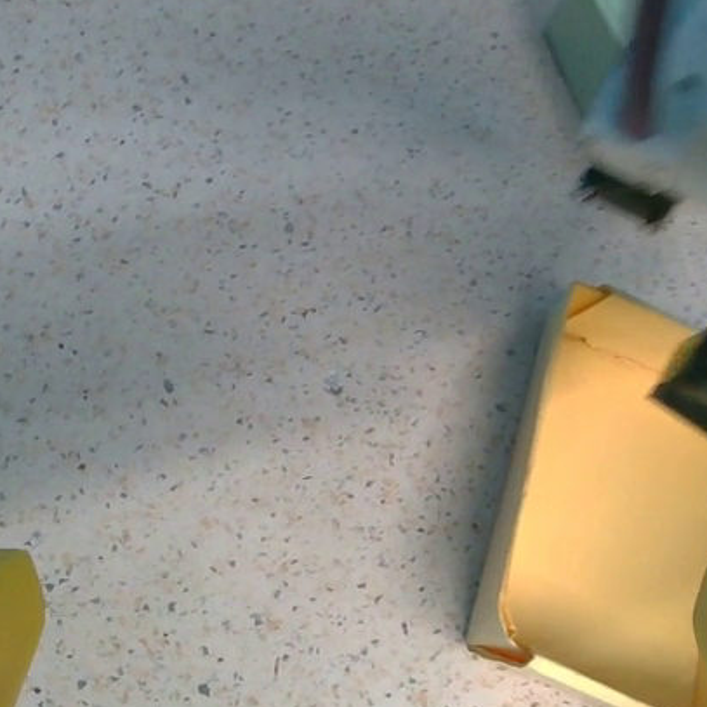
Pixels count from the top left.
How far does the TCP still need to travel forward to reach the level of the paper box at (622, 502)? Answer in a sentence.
The remaining forward travel before the fingers are even with the paper box at (622, 502) is 160 millimeters.

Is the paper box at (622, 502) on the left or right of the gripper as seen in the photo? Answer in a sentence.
In this image, the paper box at (622, 502) sits on the gripper's right.

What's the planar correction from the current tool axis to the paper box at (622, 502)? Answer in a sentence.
In gripper coordinates, pointing the fingers straight at the paper box at (622, 502) calls for a shift of 109 millimeters to the right and 120 millimeters down.

